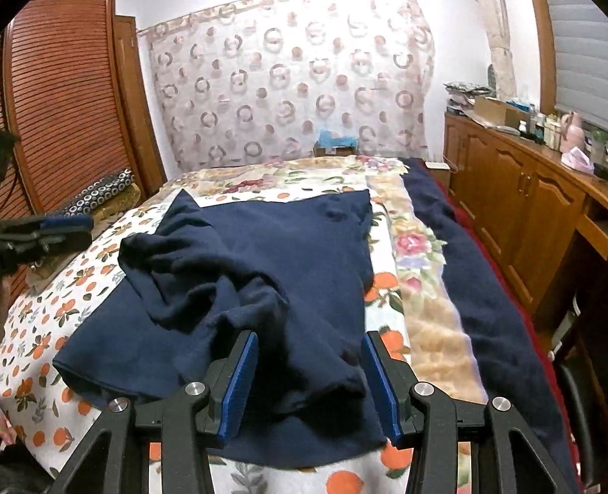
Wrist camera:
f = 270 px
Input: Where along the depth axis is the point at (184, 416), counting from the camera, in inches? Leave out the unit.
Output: 2.3
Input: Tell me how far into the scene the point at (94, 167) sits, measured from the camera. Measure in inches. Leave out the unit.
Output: 37.4
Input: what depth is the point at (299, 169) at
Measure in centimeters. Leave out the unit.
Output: 132.4
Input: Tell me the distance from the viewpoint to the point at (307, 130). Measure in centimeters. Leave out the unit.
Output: 199.3
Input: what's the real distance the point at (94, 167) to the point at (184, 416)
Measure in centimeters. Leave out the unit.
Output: 136.0
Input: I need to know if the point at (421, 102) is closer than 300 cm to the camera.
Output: yes
